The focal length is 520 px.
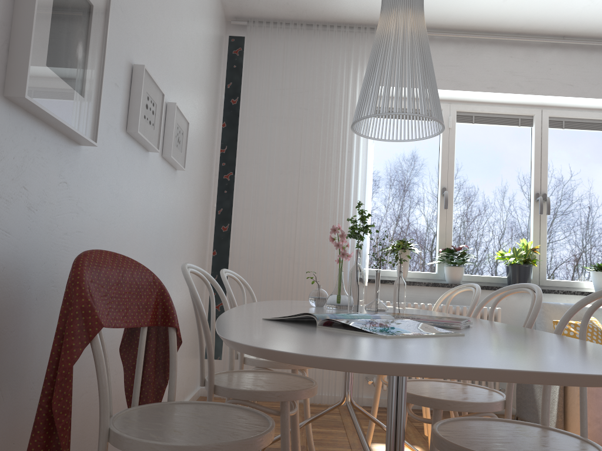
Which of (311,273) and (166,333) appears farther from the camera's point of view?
(311,273)

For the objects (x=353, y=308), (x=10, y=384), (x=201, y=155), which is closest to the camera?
(x=10, y=384)

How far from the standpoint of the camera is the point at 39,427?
1.16 m

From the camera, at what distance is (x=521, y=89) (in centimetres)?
408

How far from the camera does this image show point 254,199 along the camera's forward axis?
3.91 m

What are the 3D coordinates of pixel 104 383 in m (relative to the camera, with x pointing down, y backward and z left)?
(0.34, -1.18, 0.44)

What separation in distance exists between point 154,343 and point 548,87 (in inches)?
149

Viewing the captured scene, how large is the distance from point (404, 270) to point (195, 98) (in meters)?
1.96

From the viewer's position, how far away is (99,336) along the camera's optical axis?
1264 millimetres

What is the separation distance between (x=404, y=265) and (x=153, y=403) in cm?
280

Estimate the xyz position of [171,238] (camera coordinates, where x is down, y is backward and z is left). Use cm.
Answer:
(2, -281, 70)

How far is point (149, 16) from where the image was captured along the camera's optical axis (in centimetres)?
220

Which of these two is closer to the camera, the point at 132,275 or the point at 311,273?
the point at 132,275

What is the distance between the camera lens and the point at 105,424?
117 centimetres

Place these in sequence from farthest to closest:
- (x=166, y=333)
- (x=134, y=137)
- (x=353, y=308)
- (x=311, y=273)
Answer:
(x=311, y=273) → (x=134, y=137) → (x=353, y=308) → (x=166, y=333)

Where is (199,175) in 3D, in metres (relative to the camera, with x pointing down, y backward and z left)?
(-0.39, -3.42, 0.67)

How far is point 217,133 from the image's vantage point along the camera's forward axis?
158 inches

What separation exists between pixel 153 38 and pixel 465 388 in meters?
1.94

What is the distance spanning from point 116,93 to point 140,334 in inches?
36.5

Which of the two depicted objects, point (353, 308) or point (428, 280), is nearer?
point (353, 308)

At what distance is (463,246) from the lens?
4.01 meters

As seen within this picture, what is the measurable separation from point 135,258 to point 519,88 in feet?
10.8

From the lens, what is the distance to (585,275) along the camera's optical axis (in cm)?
420
